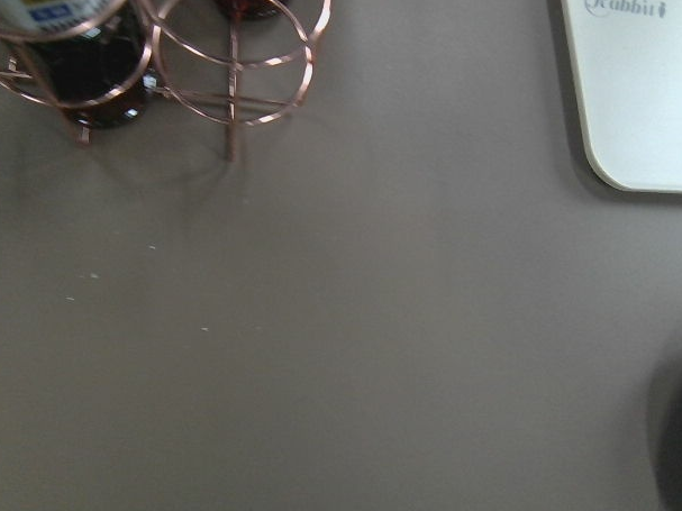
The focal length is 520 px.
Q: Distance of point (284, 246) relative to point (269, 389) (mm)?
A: Estimated: 90 mm.
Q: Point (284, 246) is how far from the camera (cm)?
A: Around 33.9 cm.
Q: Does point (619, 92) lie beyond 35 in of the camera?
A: no
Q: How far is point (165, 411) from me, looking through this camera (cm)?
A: Roughly 30.3 cm.
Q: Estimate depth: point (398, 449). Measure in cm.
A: That's 33.0 cm.
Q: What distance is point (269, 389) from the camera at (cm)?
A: I'd say 31.9 cm.
